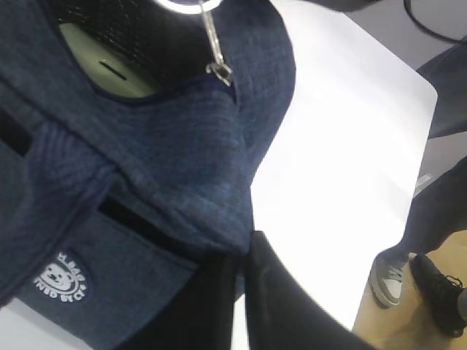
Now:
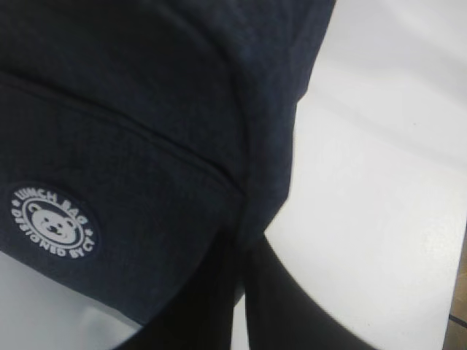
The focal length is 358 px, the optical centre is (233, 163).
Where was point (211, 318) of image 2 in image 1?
on the gripper
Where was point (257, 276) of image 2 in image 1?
on the gripper
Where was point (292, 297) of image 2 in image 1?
on the gripper
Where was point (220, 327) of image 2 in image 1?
on the gripper
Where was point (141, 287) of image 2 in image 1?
[110, 330]
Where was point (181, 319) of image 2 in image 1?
on the gripper
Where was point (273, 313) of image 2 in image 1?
on the gripper
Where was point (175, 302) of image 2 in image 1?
on the gripper
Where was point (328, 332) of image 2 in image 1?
on the gripper
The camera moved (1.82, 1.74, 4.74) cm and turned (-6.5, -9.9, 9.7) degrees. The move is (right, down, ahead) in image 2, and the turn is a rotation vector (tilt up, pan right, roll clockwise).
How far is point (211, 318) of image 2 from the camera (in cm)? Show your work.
In image 1: it moves with the camera, so can't triangulate
Depth ≈ 7.1 cm
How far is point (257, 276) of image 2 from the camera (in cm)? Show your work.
In image 1: it moves with the camera, so can't triangulate
Depth ≈ 8.8 cm
